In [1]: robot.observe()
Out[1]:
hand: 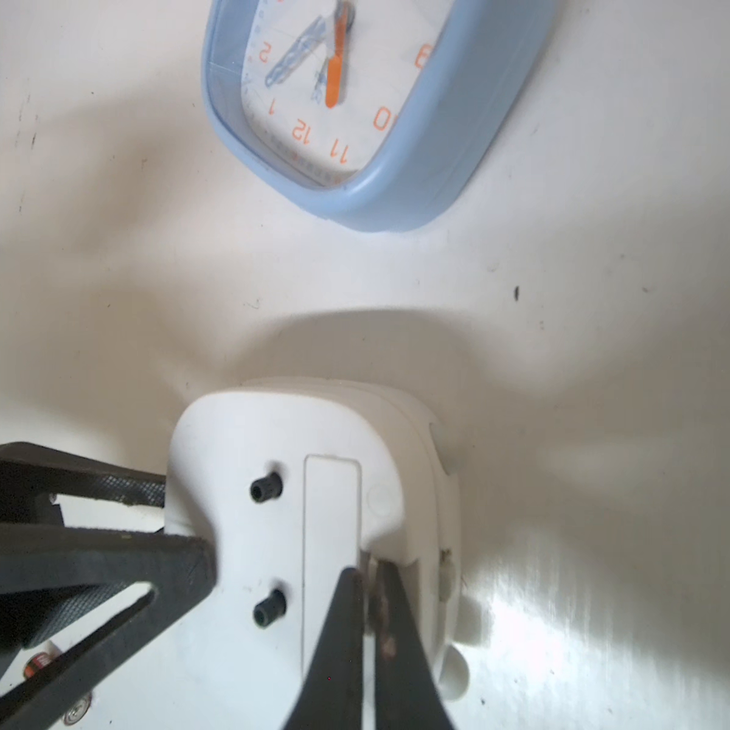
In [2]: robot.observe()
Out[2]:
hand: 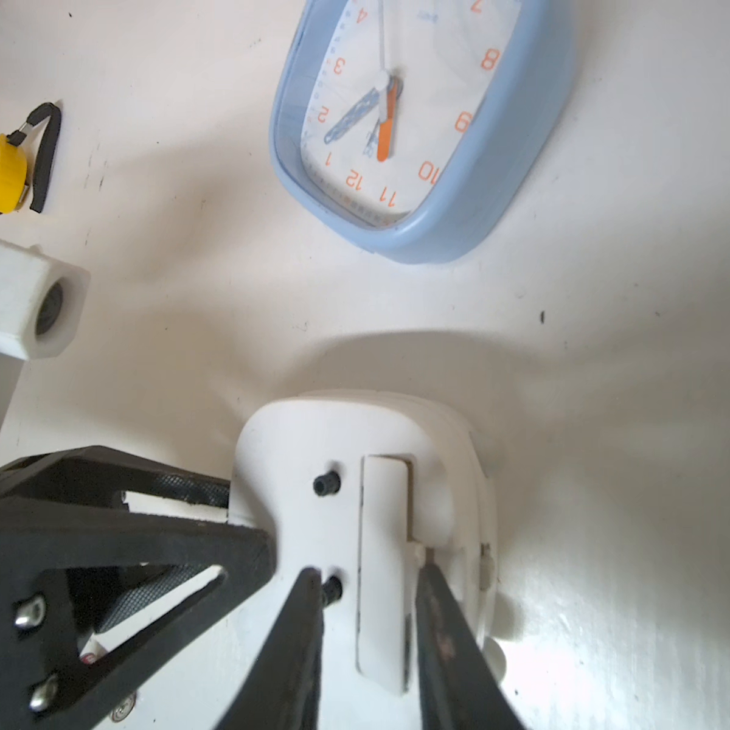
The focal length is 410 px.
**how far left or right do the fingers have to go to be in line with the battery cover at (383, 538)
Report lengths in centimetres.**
Right by 0.6 centimeters.

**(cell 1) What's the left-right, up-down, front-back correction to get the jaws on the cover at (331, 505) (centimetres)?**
Left by 0.8 centimeters, up by 1.1 centimeters and forward by 1.4 centimeters.

